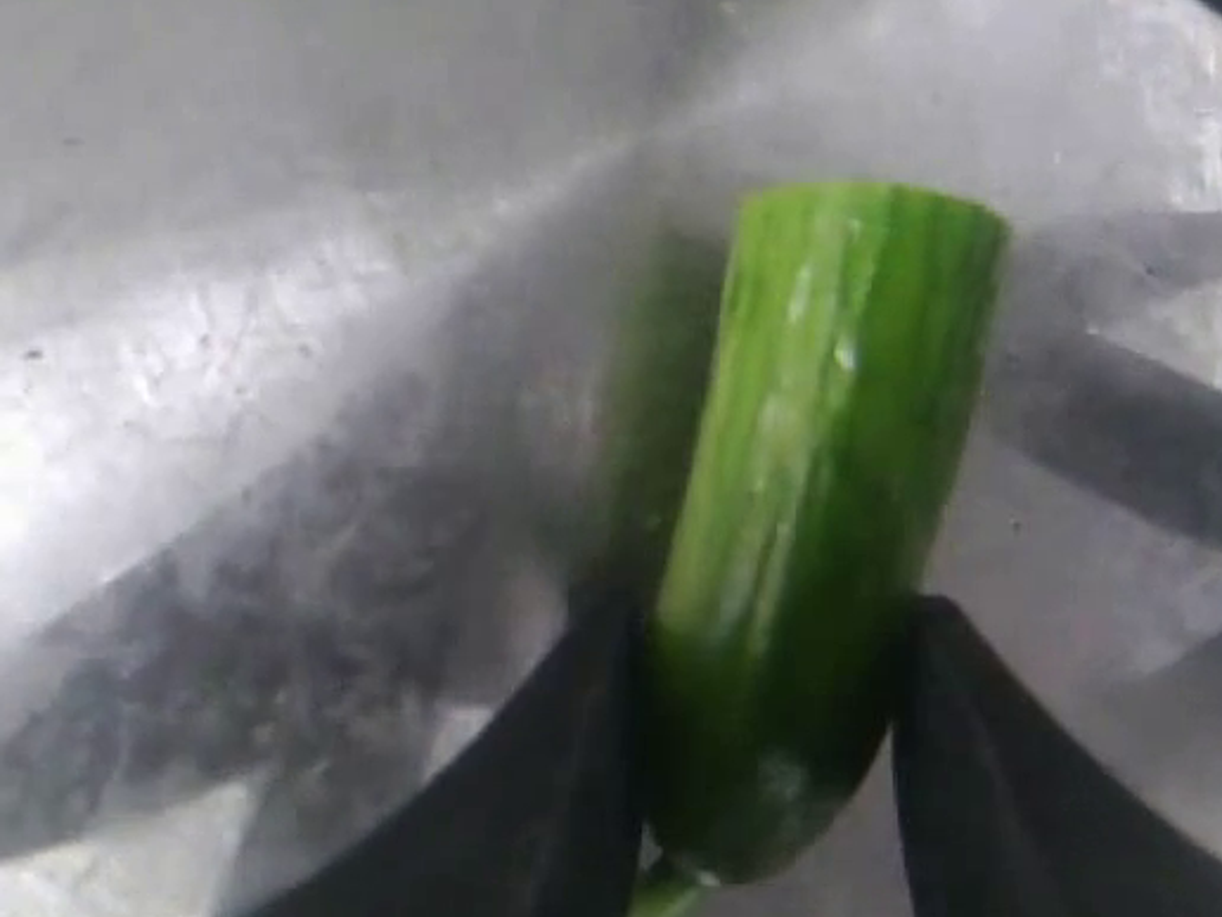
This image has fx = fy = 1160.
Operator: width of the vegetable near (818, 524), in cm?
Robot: 2.3 centimetres
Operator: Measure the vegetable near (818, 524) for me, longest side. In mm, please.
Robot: 64 millimetres
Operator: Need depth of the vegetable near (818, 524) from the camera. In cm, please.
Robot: 9.9 centimetres
